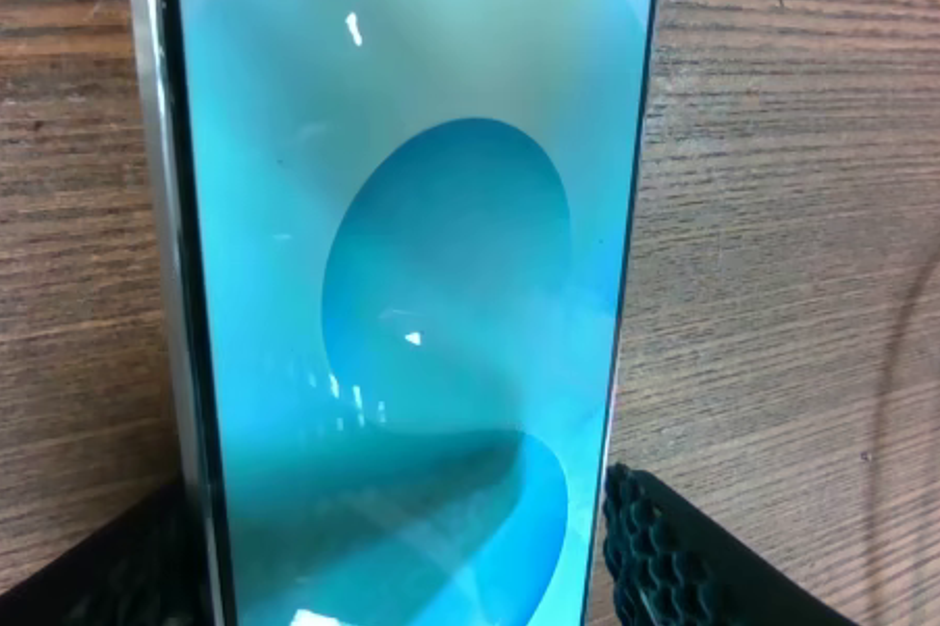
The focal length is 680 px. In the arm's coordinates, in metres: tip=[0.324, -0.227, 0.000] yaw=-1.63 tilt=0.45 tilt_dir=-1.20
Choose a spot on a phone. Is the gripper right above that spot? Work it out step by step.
Phone: pixel (396, 30)
Where the gripper would land: (420, 501)
Error right in the picture ≈ -0.005 m
Error up in the picture ≈ 0.062 m
Picture right, in the arm's axes = (cos(yaw), sin(yaw)) = (cos(-1.63), sin(-1.63)) = (-0.059, -0.998)
Picture up, in the arm's axes = (-sin(yaw), cos(yaw)) = (0.998, -0.059)
Move = error right × picture right + error up × picture up = -0.005 × (-0.059, -0.998) + 0.062 × (0.998, -0.059) = (0.062, 0.001) m
Target = tip + move = (0.324, -0.227) + (0.062, 0.001) = (0.386, -0.226) m
Distance to move = √(0.062² + 0.001²) = 0.062 m
Lined up (within 0.02 m)? 0.062 ≥ 0.02, so no
